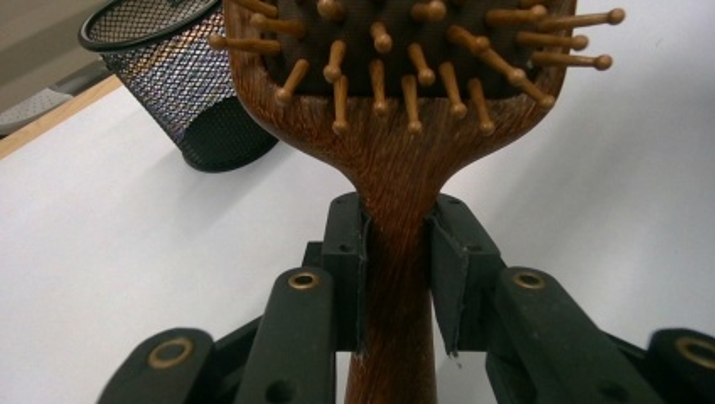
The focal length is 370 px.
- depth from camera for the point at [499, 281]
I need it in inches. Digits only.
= 2.7
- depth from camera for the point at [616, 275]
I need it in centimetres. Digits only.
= 15.7
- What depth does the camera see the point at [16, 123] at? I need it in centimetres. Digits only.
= 143.3
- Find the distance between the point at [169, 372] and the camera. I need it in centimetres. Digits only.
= 5.3
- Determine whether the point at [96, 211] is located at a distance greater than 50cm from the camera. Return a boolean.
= false
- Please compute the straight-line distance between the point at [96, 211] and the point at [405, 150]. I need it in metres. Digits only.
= 0.258
